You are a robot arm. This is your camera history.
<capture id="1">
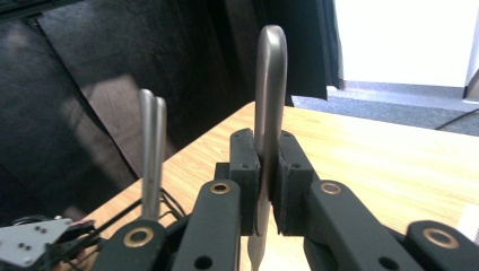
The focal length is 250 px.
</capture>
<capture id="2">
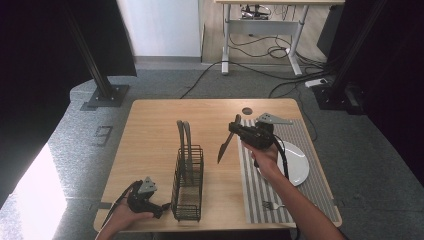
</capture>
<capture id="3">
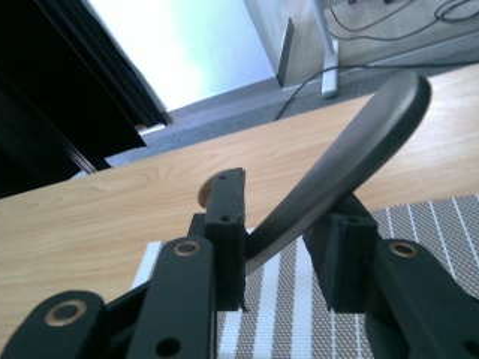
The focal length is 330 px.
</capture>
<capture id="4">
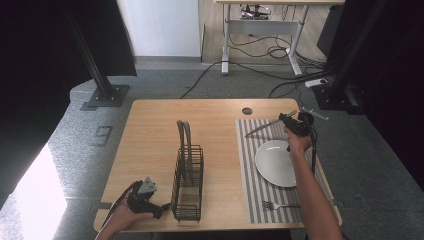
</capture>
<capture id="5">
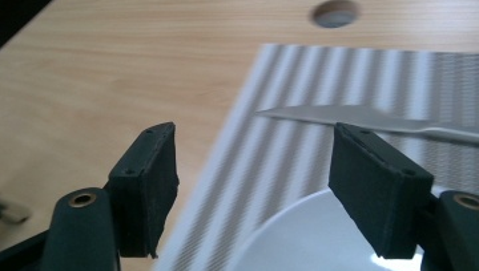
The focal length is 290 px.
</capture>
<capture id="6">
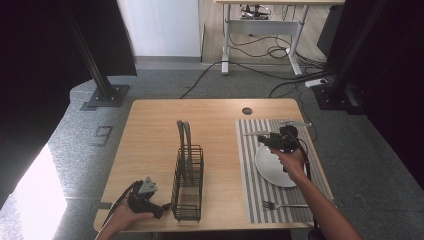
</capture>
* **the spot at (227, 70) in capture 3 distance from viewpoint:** 5.6 ft
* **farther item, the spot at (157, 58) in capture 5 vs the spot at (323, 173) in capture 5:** the spot at (157, 58) in capture 5
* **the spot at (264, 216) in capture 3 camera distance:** 0.8 ft
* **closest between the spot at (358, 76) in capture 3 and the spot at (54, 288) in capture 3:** the spot at (54, 288) in capture 3
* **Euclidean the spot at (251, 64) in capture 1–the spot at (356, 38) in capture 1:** 2.5 ft
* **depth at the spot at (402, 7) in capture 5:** 0.9 ft
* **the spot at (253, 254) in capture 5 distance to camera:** 0.6 ft
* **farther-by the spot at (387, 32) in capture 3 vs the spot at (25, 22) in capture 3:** 1.5 ft
